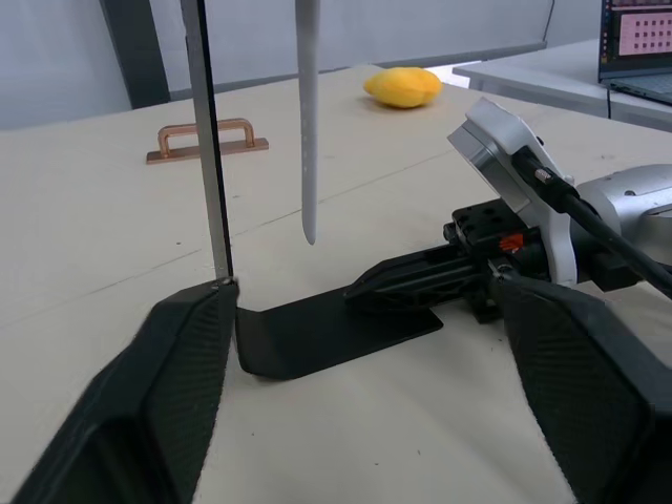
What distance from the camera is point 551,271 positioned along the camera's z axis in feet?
0.66

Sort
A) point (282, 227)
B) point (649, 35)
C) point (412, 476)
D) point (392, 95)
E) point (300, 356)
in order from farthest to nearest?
point (649, 35) > point (392, 95) > point (282, 227) > point (300, 356) > point (412, 476)

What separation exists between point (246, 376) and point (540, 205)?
169 mm

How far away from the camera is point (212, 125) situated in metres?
0.13

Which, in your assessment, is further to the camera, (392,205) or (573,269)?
(392,205)

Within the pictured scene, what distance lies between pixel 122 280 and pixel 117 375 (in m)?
0.25

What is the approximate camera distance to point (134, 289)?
27.2 centimetres

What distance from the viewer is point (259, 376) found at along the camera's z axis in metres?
0.21

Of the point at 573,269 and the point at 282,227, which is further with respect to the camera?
the point at 282,227

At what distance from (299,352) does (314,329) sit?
0.02 metres

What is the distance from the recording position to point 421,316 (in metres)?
0.25

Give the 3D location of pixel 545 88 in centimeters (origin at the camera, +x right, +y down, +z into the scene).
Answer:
(45.6, -35.0, 88.7)

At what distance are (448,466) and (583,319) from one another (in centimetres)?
13.4

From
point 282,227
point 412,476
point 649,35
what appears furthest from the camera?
point 649,35

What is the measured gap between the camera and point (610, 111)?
78.8 cm

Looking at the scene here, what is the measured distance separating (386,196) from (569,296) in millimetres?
316

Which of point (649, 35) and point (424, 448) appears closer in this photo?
point (424, 448)

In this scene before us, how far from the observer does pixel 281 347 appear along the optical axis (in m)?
0.23

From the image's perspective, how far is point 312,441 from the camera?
184 millimetres

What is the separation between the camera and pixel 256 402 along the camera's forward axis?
0.20 m

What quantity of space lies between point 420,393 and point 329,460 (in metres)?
0.06

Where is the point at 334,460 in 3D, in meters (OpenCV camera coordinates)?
(0.000, 0.091, 0.177)

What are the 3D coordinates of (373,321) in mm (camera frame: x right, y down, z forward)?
(22, 42, 243)
